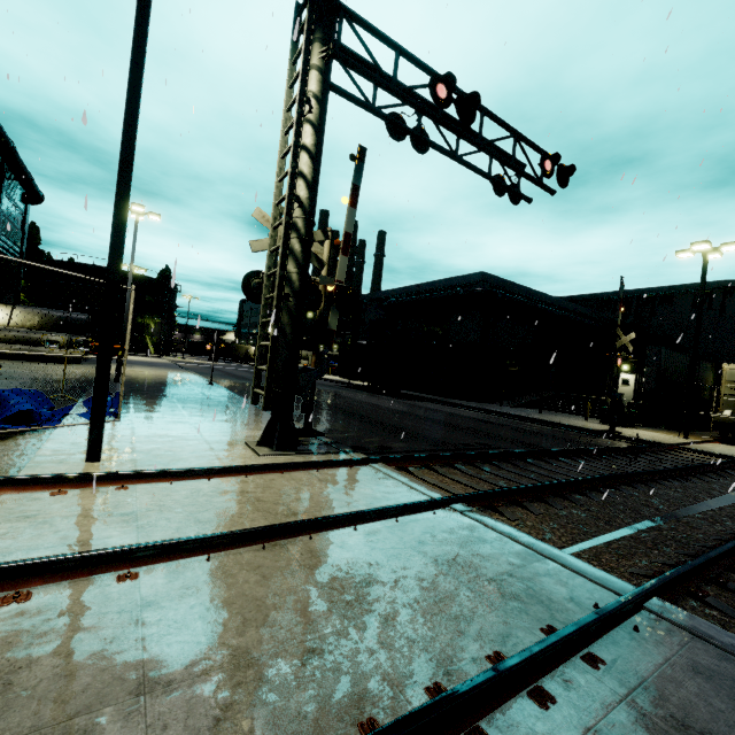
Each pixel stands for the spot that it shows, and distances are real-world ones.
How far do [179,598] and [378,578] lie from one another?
1.59 m

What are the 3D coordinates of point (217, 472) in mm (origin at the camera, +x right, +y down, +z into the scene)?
(-2197, 1540, 5387)

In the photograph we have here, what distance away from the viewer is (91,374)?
19016 mm

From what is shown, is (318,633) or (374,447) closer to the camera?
(318,633)

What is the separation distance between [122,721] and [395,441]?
943 centimetres

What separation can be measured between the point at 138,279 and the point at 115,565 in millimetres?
64251

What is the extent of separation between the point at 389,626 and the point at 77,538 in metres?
2.92

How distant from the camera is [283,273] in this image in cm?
680

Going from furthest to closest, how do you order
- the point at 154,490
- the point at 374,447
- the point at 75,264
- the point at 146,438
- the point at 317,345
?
the point at 75,264 → the point at 374,447 → the point at 317,345 → the point at 146,438 → the point at 154,490

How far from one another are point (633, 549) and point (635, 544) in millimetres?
263

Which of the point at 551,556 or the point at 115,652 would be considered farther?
the point at 551,556

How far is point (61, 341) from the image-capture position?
24.2m

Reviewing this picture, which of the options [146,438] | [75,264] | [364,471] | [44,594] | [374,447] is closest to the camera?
[44,594]

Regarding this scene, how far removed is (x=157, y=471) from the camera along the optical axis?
4.93 m

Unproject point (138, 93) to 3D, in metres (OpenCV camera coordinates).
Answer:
(-3.39, -4.06, 5.44)

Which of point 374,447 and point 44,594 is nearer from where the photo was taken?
point 44,594

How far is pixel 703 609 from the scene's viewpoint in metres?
3.52

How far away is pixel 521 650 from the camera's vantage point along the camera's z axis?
92.7 inches

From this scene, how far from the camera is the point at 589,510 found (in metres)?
6.36

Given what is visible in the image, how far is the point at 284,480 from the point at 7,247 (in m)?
40.8

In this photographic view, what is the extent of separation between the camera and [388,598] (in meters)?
2.98

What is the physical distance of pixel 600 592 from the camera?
3443 millimetres

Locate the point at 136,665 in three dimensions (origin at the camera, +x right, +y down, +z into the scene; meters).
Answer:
(-1.33, 1.71, 2.11)
